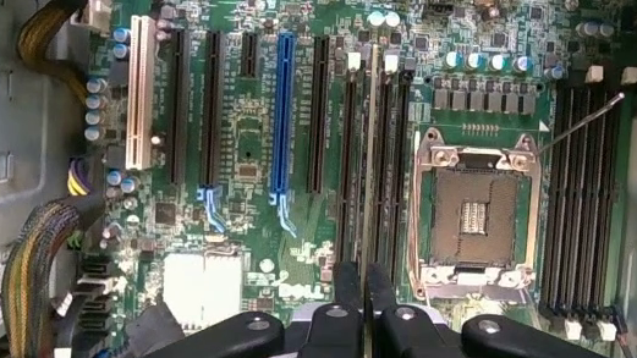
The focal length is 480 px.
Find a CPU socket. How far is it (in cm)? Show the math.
Location: (474, 214)
Opposite edges: (468, 291), (478, 147)
Apparent size = sqrt((478 - 468)^2 + (291 - 147)^2) = 144 px
True size ≈ 8.5 cm
Distance from the camera = focal length * true size / apparent size = 480 * 8.5 / 144 = 28.3 cm
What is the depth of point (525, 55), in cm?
28.0
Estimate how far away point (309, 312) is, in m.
0.117
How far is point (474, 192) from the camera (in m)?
0.282
